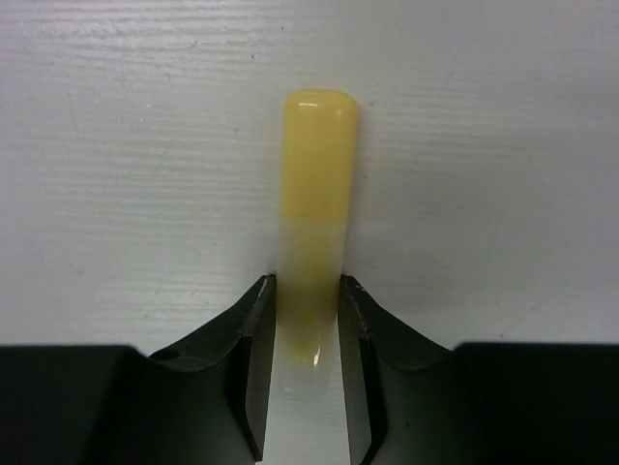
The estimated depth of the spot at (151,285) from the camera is 150 mm.
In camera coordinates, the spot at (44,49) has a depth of 125 mm.
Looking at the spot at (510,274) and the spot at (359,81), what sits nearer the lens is the spot at (359,81).
